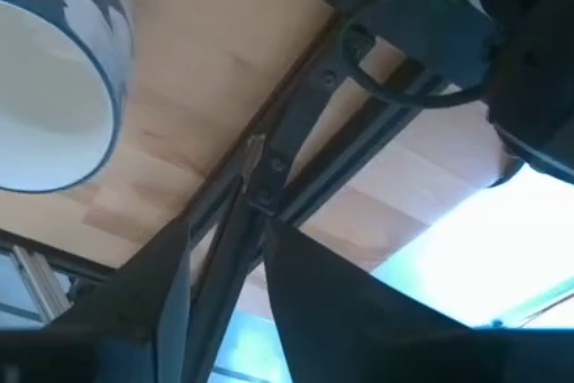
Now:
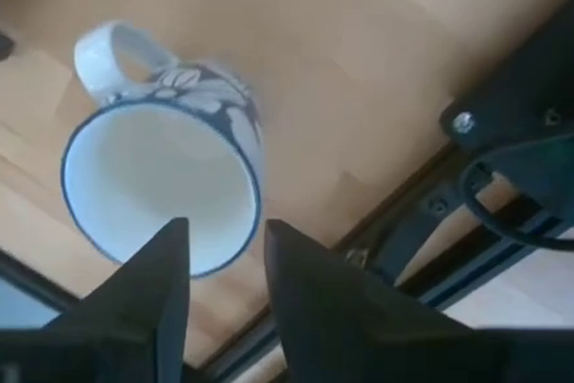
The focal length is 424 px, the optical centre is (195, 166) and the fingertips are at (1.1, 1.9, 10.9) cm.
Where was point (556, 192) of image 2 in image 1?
[435, 48]
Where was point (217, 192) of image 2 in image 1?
[72, 93]
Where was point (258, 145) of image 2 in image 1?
[110, 31]
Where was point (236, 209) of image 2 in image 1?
[94, 109]
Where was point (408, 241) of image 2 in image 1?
[302, 117]
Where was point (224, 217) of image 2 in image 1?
[84, 120]
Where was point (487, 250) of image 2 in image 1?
[378, 117]
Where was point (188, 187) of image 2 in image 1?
[37, 91]
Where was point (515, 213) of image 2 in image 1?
[401, 79]
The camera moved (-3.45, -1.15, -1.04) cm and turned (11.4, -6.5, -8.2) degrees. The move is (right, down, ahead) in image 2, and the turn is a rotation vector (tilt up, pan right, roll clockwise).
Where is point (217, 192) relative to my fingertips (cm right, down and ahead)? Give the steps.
Match in image 1: (72, 93)
Lens distortion: small
Corrected for the turn = (72, 93) rotated by (-11.4, 6.5, 8.2) degrees = (130, 166)
Disparity in x = 130 - 217 = -87 px
Pixels from centre = 130 - 195 = -65 px
Depth = (focal length × move right - pixels from centre × move ahead) / disparity = (424 × (-3.45) - (-65) × (-1.04)) / (-87) = (-1462.8 - 67.6) / (-87) = -1530.4 / (-87) = 17.6 cm
Right of the camera = (x - centre x) × depth / focal length = (217 - 195) × 17.6 / 424 = 0.9 cm
Down from the camera = (y - centre y) × depth / focal length = (192 - 166) × 17.6 / 424 = 1.1 cm
From the fingertips = (right, down, depth) - fingertips = (0.9, 1.1, 17.6) - (1.1, 1.9, 10.9) = (-0.2, -0.8, 6.7) cm
Between the fingers? no
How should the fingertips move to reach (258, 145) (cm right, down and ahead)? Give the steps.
Match in image 1: (110, 31)
Lens distortion: small
Corrected for the turn = (110, 31) rotated by (-11.4, 6.5, 8.2) degrees = (175, 114)
Disparity in x = 175 - 258 = -83 px
Pixels from centre = 175 - 195 = -20 px
Depth = (focal length × move right - pixels from centre × move ahead) / disparity = (424 × (-3.45) - (-20) × (-1.04)) / (-83) = (-1462.8 - 20.8) / (-83) = -1483.6 / (-83) = 17.9 cm
Right of the camera = (x - centre x) × depth / focal length = (258 - 195) × 17.9 / 424 = 2.7 cm
Down from the camera = (y - centre y) × depth / focal length = (145 - 166) × 17.9 / 424 = -0.9 cm
From the fingertips = (right, down, depth) - fingertips = (2.7, -0.9, 17.9) - (1.1, 1.9, 10.9) = (1.6, -2.8, 7.0) cm
Between the fingers? no
